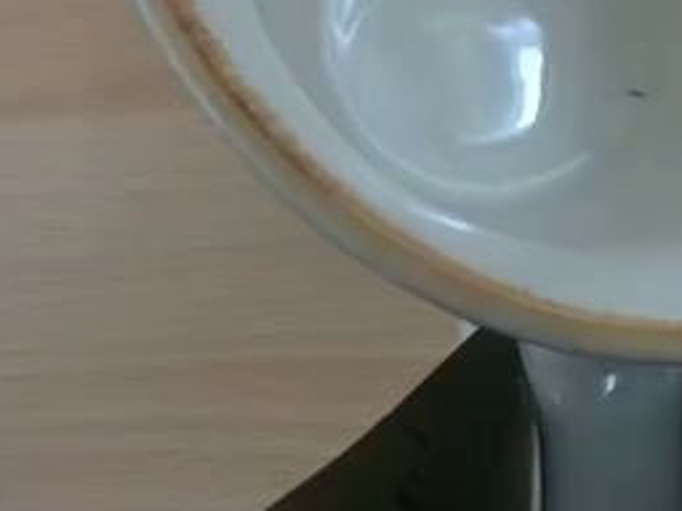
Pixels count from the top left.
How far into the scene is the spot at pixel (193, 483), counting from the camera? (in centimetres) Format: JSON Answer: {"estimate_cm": 18.7}
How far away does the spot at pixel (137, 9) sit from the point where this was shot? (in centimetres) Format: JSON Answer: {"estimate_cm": 18.4}
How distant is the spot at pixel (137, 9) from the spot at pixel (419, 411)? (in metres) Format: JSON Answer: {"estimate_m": 0.133}
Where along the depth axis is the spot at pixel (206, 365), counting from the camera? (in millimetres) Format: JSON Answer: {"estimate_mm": 186}
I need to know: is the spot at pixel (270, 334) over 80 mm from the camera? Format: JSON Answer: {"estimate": true}
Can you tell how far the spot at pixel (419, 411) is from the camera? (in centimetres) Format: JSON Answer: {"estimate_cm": 7.7}
